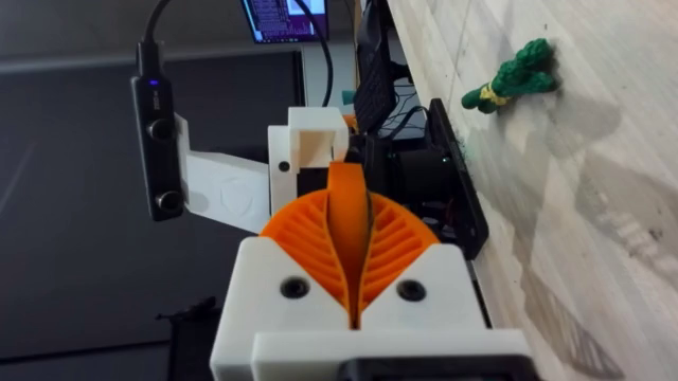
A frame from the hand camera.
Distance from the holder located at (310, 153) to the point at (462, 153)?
About 10 inches, straight-line.
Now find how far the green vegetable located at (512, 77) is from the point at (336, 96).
92 inches
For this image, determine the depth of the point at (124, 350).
Approximately 67 inches.
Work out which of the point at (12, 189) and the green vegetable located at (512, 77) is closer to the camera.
The green vegetable located at (512, 77) is the nearer one.
